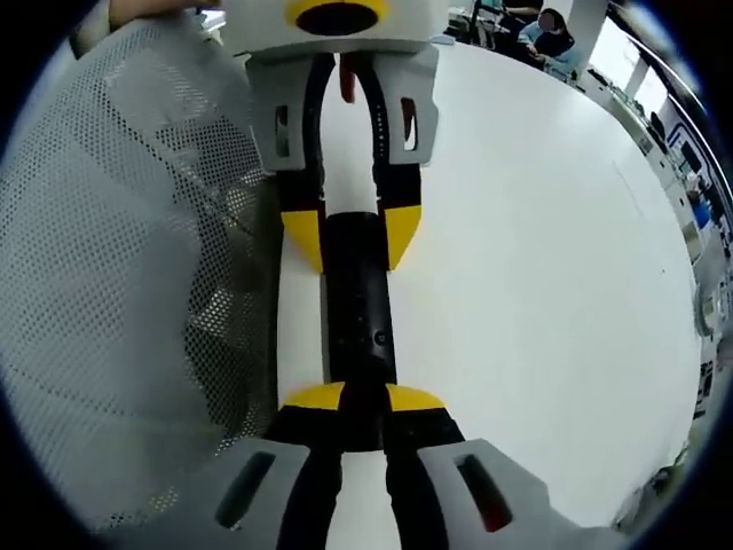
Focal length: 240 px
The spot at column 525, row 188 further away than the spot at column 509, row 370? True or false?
true
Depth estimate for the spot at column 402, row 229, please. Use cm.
13.7
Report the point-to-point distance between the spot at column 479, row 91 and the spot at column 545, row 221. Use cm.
25.9
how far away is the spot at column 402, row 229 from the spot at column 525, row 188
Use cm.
16.8
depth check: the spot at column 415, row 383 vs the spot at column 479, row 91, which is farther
spot at column 479, row 91
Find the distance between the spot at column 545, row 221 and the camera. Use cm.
18.4
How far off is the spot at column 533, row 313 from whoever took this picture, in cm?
15.5
